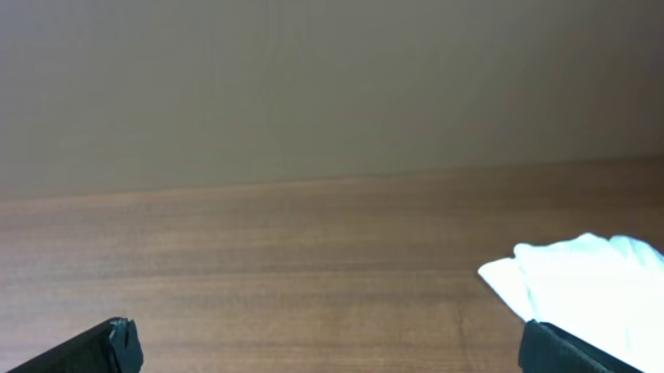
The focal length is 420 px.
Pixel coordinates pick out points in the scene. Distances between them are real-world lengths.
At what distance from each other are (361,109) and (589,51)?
0.302m

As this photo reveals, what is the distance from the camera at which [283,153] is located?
0.623 metres

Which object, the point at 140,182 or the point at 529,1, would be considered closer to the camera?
the point at 529,1

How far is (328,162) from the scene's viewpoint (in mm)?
627

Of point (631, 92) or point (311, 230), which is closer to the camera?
point (311, 230)

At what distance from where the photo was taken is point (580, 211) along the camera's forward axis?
48.1 centimetres

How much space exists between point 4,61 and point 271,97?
380 mm

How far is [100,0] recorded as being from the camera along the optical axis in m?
0.529

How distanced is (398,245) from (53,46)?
1.748 ft

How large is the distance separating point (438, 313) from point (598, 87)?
0.410 meters

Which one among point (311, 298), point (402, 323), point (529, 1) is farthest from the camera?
point (529, 1)

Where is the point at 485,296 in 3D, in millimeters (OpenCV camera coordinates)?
(138, 99, 371)

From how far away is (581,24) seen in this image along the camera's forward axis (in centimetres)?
51.8

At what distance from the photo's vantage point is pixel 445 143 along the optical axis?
1.979ft

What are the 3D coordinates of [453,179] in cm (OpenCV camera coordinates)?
(17.2, -1.0, 58.8)

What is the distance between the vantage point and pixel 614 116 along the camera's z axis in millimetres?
572

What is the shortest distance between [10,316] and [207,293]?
20.1 centimetres

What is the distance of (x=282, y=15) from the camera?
0.529m

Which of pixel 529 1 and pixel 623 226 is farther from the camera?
pixel 529 1

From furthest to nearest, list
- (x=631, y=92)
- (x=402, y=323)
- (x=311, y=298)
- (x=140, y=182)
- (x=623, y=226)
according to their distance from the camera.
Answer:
(x=140, y=182) → (x=631, y=92) → (x=623, y=226) → (x=311, y=298) → (x=402, y=323)

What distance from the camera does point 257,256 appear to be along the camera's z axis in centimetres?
46.4

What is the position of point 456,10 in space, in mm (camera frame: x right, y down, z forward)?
(155, -220, 517)

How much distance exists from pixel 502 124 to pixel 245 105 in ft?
1.196
